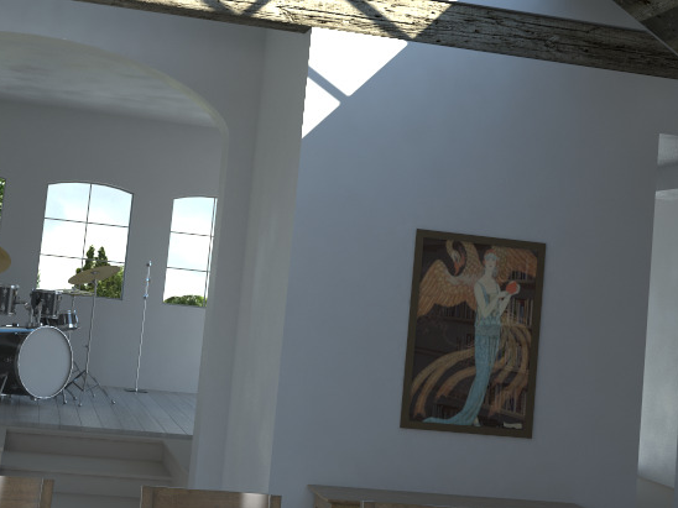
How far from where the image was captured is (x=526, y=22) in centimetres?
613

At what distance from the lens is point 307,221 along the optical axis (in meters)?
5.74

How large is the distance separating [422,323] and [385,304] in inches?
8.9

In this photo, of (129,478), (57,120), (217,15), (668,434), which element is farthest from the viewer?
(57,120)

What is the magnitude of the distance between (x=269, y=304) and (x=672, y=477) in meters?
4.45

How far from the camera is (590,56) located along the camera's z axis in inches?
245

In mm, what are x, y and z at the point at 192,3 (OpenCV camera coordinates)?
(-760, -1307, 5605)

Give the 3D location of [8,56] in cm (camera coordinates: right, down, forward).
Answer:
(-280, -167, 901)

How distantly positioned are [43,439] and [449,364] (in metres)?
3.66

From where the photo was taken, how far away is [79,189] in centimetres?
1179

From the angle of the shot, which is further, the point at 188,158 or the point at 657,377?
the point at 188,158

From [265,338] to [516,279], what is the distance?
55.0 inches

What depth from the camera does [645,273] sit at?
6.26 metres

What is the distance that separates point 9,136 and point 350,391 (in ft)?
23.0

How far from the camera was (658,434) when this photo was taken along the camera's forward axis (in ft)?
30.4

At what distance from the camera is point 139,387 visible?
11.8 m

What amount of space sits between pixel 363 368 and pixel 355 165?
1.07 m

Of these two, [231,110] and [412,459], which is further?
[231,110]

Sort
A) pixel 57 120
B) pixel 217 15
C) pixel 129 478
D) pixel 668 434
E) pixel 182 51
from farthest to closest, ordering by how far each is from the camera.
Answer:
1. pixel 57 120
2. pixel 668 434
3. pixel 129 478
4. pixel 182 51
5. pixel 217 15

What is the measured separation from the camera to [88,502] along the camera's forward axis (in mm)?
7327

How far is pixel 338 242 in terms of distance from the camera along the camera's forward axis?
5785mm

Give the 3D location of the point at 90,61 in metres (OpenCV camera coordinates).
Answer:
(-2.06, -1.61, 8.94)

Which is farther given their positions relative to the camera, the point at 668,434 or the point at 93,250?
the point at 93,250
